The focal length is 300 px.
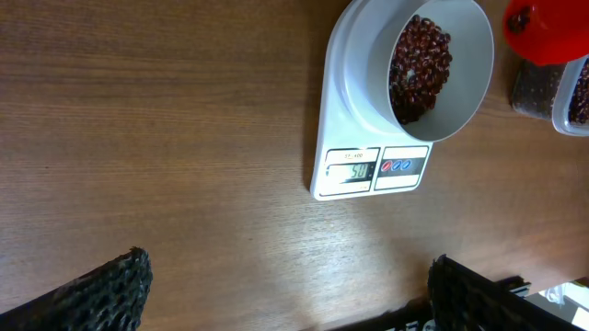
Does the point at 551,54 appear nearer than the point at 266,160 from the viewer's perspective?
Yes

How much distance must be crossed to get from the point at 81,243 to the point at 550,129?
0.66 meters

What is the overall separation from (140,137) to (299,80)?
15.3 cm

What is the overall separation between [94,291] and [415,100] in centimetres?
29.5

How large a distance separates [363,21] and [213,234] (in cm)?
24.6

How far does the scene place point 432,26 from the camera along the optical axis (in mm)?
274

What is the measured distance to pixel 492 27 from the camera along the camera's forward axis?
0.37m

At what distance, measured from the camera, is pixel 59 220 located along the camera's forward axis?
9.63 inches

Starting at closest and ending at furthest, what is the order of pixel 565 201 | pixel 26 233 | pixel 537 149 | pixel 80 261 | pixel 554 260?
pixel 26 233
pixel 80 261
pixel 537 149
pixel 565 201
pixel 554 260

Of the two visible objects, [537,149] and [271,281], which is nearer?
[271,281]

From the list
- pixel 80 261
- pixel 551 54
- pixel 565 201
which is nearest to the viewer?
pixel 551 54

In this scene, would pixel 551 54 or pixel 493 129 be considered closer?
pixel 551 54

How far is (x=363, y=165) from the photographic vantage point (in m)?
0.33

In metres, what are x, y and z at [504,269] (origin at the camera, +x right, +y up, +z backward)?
(0.401, -0.199, -0.565)

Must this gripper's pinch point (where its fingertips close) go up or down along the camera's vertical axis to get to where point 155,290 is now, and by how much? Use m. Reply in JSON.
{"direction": "down", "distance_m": 0.091}

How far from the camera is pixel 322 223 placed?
35.6 centimetres

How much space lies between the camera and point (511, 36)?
8.42 inches

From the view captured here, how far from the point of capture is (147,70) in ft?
0.78

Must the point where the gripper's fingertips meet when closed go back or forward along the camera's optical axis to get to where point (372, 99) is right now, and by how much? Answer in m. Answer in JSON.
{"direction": "forward", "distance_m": 0.172}

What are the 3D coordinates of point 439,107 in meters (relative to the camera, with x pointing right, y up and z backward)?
(0.146, 0.059, -0.301)

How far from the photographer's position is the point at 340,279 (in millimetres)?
397

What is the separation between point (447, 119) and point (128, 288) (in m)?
0.29

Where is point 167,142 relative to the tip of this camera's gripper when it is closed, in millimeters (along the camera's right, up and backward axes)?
(-110, 54, -165)

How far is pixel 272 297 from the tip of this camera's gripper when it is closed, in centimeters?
29.5

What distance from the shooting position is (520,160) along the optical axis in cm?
48.0

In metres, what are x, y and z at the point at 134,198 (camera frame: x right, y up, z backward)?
(-0.142, -0.029, -0.263)

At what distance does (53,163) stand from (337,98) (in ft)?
0.80
